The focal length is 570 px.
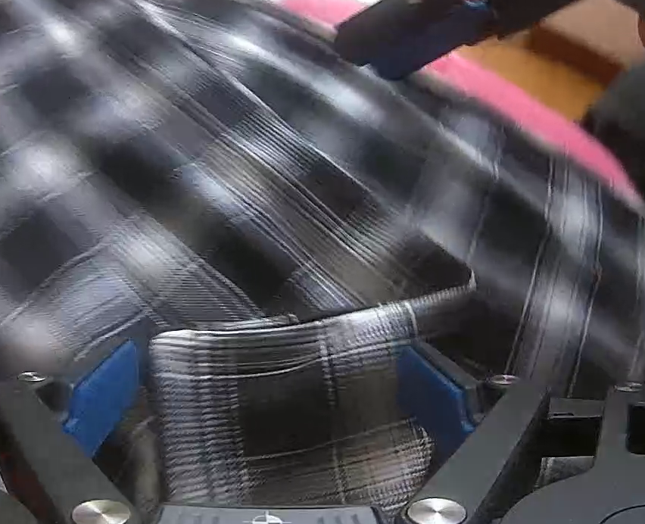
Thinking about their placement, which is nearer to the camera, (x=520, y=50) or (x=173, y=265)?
(x=173, y=265)

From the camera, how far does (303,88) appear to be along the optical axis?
0.258 m

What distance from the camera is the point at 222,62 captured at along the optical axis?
257 millimetres

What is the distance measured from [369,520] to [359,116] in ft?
0.698

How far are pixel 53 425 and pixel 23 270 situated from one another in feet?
0.376

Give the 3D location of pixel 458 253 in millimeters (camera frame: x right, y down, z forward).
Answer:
(54, -3, 219)

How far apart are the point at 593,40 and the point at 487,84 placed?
108.1 centimetres

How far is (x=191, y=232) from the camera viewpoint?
20.1cm

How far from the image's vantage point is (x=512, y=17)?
215 mm

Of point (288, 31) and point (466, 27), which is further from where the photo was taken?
point (288, 31)

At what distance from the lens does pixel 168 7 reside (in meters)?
0.280

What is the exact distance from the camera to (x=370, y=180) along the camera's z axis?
0.232 metres

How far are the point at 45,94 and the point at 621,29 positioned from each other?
128.1cm

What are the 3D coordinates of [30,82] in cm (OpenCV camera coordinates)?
(-13.1, -8.0, 22.1)

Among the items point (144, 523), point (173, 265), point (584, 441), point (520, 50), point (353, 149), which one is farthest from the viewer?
point (520, 50)

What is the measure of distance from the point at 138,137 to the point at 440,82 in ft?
0.539

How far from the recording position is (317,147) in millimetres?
236

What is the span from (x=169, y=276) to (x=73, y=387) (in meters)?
0.091

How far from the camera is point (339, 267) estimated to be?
8.05 inches

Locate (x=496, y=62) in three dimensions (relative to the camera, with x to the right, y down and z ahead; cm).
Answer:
(40.8, -44.7, 119.5)

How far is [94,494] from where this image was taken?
68 mm

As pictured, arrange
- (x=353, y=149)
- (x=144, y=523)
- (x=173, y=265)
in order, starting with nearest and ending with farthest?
1. (x=144, y=523)
2. (x=173, y=265)
3. (x=353, y=149)

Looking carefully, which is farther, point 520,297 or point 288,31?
point 288,31
